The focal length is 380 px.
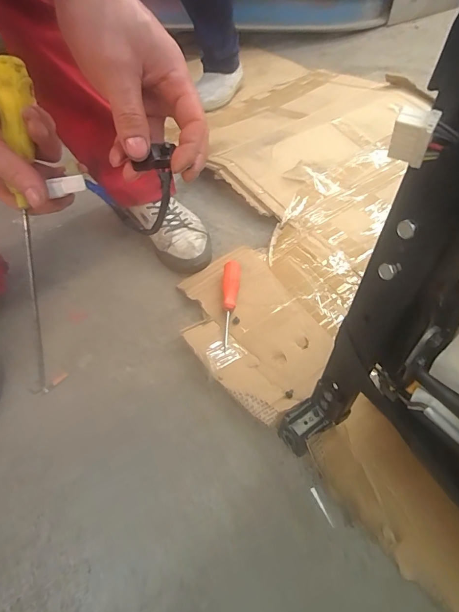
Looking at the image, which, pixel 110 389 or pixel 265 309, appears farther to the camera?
pixel 265 309

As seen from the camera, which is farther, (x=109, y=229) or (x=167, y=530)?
(x=109, y=229)

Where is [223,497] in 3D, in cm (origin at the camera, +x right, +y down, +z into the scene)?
(-0.7, 23.6, 46.4)

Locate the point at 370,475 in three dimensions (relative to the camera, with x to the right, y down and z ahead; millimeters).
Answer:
(173, 208, 464)

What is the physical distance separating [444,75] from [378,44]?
169.5 cm

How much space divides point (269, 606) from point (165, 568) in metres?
0.12

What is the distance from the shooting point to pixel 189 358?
593 millimetres

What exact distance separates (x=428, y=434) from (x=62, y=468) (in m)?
0.45

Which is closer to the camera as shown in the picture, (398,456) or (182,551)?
(182,551)

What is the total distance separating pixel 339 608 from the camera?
0.40 meters

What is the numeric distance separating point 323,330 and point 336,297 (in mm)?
71

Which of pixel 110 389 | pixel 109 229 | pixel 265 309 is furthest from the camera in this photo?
pixel 109 229

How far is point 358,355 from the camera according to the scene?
382 millimetres

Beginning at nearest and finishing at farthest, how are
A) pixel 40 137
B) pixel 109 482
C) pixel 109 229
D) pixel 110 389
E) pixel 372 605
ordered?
pixel 40 137 < pixel 372 605 < pixel 109 482 < pixel 110 389 < pixel 109 229

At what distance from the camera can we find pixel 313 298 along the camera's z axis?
2.089 feet

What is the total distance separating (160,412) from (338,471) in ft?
0.81

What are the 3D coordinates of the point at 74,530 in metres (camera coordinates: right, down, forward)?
(-0.182, 0.263, 0.442)

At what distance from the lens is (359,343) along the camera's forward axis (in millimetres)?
376

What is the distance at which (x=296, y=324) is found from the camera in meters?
0.61

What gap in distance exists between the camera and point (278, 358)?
572 mm

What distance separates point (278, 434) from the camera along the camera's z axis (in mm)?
504

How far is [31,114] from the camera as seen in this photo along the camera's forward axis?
1.033 feet

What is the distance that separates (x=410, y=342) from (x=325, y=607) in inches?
11.50
